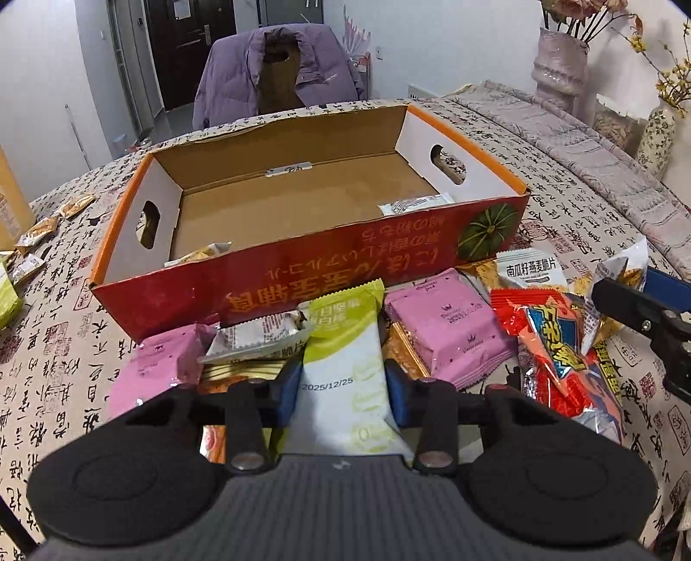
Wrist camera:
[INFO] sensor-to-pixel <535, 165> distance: 40.2 cm
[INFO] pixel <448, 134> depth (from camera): 29.9 cm
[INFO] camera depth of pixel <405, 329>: 19.9 cm
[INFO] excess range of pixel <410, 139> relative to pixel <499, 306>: 18.9 cm
